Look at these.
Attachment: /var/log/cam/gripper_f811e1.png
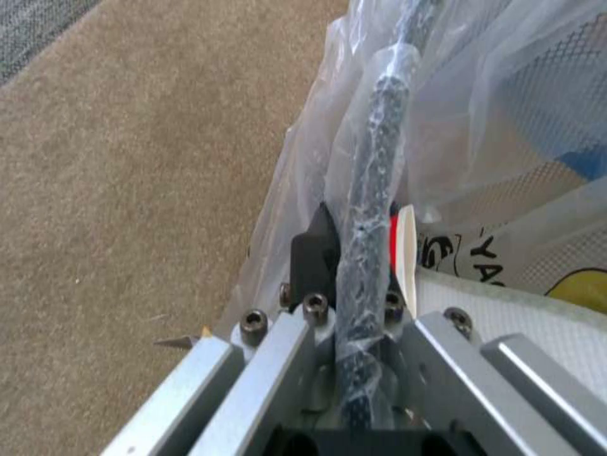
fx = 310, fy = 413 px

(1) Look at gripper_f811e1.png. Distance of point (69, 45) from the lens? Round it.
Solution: about 35 centimeters
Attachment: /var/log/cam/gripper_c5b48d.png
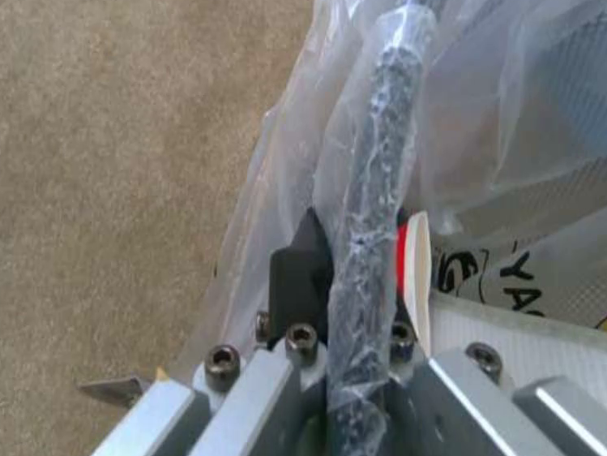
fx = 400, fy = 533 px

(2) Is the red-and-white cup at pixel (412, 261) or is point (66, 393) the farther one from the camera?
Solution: point (66, 393)
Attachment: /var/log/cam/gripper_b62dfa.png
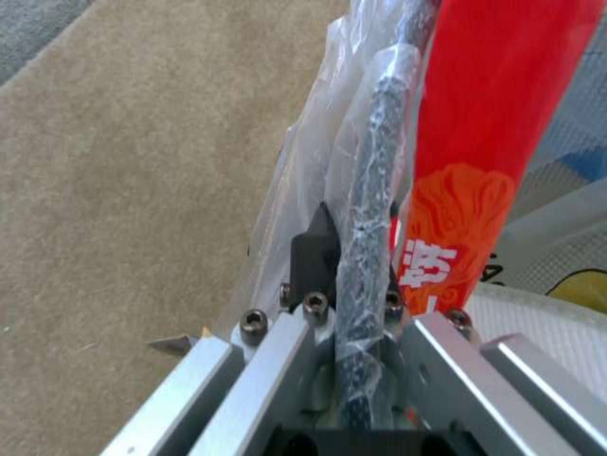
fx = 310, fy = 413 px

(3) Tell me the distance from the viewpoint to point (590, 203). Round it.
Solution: about 19 centimeters
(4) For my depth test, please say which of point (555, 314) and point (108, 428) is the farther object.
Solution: point (108, 428)
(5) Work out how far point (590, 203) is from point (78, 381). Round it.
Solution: about 47 centimeters
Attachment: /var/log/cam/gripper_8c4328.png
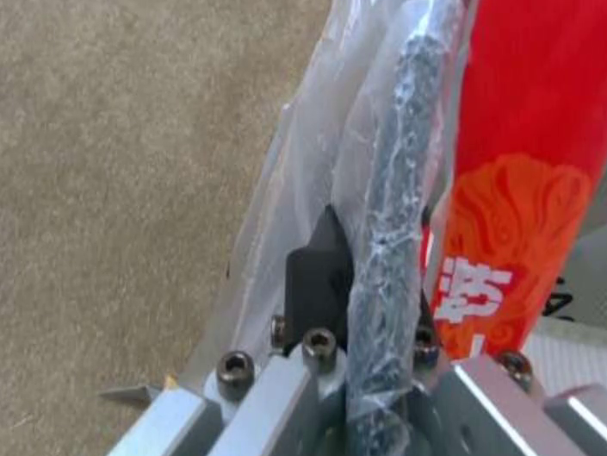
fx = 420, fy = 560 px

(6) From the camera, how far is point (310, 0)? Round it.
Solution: about 60 centimeters
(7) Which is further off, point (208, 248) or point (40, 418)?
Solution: point (208, 248)
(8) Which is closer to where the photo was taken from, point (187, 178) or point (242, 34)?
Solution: point (187, 178)
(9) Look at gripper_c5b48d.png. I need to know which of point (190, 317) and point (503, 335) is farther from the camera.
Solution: point (190, 317)
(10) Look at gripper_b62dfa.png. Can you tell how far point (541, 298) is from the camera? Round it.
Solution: about 21 centimeters
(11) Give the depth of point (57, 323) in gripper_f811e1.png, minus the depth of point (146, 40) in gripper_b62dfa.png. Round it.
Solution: -23 centimeters
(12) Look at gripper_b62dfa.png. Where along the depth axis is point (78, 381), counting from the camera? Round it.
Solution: about 34 centimeters
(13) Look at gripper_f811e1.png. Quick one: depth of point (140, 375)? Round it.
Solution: about 29 centimeters
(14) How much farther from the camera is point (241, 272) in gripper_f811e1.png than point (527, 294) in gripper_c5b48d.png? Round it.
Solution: 9 centimeters
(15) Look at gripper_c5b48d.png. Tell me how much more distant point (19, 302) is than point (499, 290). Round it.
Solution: about 11 centimeters
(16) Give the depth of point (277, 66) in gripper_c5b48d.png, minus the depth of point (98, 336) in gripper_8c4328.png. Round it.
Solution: 24 centimeters
